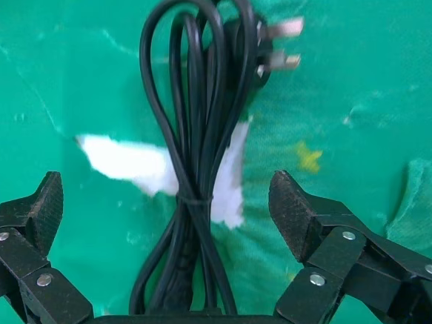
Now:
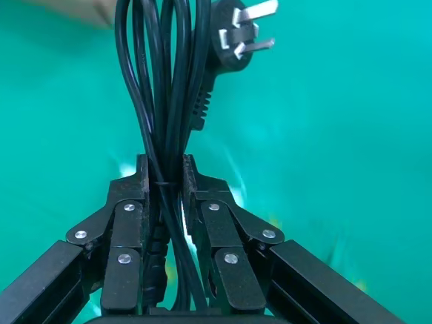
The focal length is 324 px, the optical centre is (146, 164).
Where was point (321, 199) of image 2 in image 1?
[368, 85]
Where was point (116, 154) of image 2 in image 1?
[62, 121]
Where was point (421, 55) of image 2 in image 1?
out of view
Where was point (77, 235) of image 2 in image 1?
on the gripper
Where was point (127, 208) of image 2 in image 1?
on the gripper
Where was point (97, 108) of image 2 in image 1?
[17, 68]
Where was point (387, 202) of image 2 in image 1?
out of view
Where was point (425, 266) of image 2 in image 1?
out of view
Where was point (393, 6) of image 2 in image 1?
out of view
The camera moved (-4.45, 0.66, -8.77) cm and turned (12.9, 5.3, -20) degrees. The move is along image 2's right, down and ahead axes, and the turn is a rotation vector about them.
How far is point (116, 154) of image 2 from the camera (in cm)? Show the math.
In image 1: (62, 121)
Lens distortion: small
Without the rotation = (62, 121) rotated by (-12.9, -5.3, 20) degrees = (39, 161)
Parallax in x = 39 - 116 = -77 px
Pixels from centre = 39 - 146 = -107 px
Depth = (focal length * move right - pixels from centre * move ahead) / parallax = (324 * (-4.45) - (-107) * (-8.77)) / (-77) = (-1441.8 - 938.39) / (-77) = -2380.19 / (-77) = 30.9 cm
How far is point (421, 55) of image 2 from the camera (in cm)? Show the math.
In image 1: out of view, so can't triangulate
Estimated depth ≈ 26.6 cm
